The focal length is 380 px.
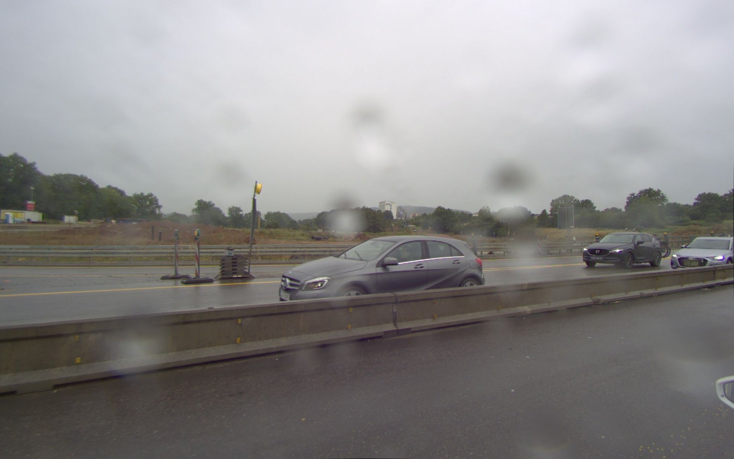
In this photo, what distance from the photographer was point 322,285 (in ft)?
21.8

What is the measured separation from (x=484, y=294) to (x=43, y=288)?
972cm

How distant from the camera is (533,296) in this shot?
24.1ft

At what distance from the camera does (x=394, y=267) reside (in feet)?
22.0

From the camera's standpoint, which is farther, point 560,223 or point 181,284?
point 560,223

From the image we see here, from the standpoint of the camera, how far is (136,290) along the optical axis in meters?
8.69

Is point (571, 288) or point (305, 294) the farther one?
point (571, 288)

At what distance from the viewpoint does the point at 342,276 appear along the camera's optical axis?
6.47 meters

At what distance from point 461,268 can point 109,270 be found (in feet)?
41.5

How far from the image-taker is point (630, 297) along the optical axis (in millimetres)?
8876

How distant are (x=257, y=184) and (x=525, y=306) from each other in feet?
29.0

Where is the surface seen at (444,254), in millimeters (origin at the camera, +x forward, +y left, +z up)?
(7344, -1458, -421)

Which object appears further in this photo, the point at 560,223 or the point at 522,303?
the point at 560,223

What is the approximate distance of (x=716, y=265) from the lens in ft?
39.5

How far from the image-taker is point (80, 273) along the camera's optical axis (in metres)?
12.0

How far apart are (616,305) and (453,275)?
372 centimetres

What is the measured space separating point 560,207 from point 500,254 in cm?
870

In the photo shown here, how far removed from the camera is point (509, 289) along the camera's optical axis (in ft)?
22.7

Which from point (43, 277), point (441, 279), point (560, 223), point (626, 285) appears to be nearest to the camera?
point (441, 279)

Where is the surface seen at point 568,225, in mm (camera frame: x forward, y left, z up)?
(28375, -14966, 490)

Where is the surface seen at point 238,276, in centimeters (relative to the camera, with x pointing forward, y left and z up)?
(1178, 411, -132)

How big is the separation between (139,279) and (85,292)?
88.0 inches

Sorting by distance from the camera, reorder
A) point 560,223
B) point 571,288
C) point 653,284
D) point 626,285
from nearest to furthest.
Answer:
point 571,288
point 626,285
point 653,284
point 560,223
